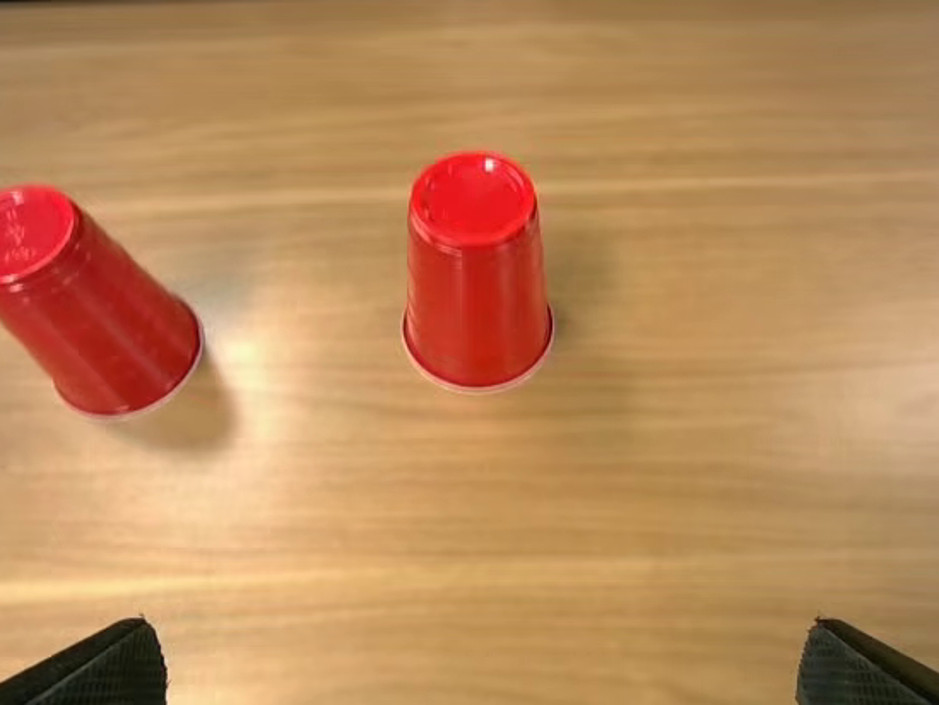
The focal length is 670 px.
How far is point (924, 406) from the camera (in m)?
0.39
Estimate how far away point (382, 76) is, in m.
0.53
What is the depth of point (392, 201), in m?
0.47
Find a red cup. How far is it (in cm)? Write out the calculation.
Pixel: (118, 343)
Endpoints: (26, 346), (122, 250)
Apparent size = sqrt((122 - 26)^2 + (346 - 250)^2) = 136 px
True size ≈ 7.1 cm
Depth = focal length * true size / apparent size = 670 * 7.1 / 136 = 35.0 cm
